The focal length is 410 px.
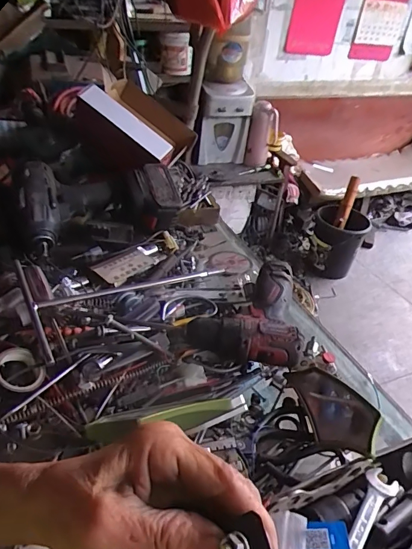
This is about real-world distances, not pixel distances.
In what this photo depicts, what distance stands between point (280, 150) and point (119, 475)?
2715 mm

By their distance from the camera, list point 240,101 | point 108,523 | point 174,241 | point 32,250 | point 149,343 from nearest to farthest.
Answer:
point 108,523
point 149,343
point 32,250
point 174,241
point 240,101

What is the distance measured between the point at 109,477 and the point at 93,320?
36.2 centimetres

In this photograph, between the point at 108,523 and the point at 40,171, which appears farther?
the point at 40,171

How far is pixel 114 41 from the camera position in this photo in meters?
1.445

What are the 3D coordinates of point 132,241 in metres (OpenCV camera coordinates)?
(-0.124, -0.055, 0.701)

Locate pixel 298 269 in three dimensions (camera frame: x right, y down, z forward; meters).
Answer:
(0.591, -0.030, 2.653)

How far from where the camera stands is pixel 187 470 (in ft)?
0.658

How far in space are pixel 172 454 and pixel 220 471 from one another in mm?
25

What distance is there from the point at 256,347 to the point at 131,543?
0.337m

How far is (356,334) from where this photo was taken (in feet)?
7.089

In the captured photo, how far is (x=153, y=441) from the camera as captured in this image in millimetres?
206

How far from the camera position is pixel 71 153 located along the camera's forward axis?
83.4cm

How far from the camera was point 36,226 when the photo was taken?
2.065 feet

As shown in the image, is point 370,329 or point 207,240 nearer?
point 207,240

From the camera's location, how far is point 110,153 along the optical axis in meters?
0.869

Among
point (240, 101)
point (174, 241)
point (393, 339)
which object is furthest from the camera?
point (240, 101)

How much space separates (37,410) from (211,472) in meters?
0.323

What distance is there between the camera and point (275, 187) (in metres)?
2.534

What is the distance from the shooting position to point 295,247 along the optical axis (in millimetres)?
2706

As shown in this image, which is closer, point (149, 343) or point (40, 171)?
point (149, 343)

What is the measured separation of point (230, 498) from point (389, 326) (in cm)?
229.0

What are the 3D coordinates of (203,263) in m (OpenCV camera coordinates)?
(-0.004, -0.019, 0.741)
